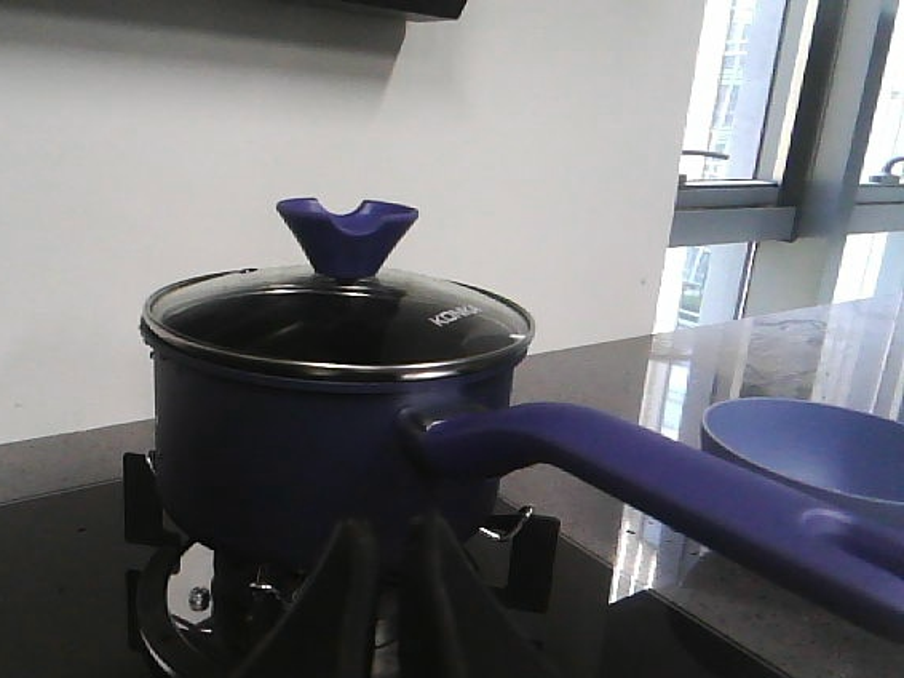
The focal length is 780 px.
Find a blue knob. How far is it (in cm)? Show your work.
Position in the image: (347, 232)
Edge pixels: (344, 280), (347, 213)
Apparent size = sqrt((347 - 344)**2 + (280 - 213)**2) = 67 px
Physical size ~ 2.9 cm
Distance from the camera = focal length * physical size / apparent size = 780 * 2.9 / 67 = 33.8 cm
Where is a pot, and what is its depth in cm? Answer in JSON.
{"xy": [299, 450], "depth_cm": 28.1}
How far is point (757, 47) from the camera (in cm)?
157.4
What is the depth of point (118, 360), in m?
0.574
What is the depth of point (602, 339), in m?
0.881
